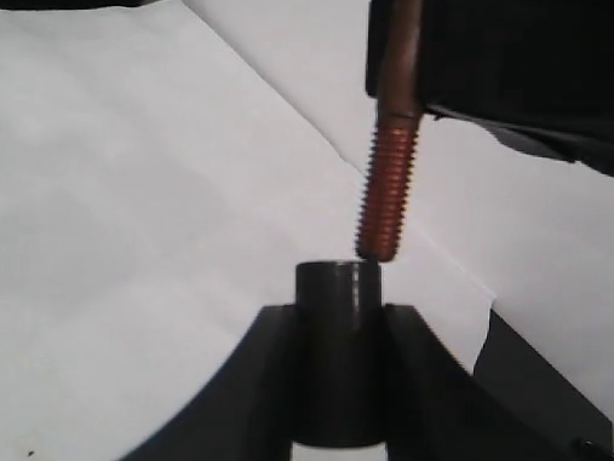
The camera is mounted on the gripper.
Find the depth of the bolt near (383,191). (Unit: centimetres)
13.0 centimetres
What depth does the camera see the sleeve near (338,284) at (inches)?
4.4 inches
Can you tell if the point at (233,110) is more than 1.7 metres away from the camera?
no
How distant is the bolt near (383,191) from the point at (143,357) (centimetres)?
34.8 centimetres
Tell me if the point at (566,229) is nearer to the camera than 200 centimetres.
yes
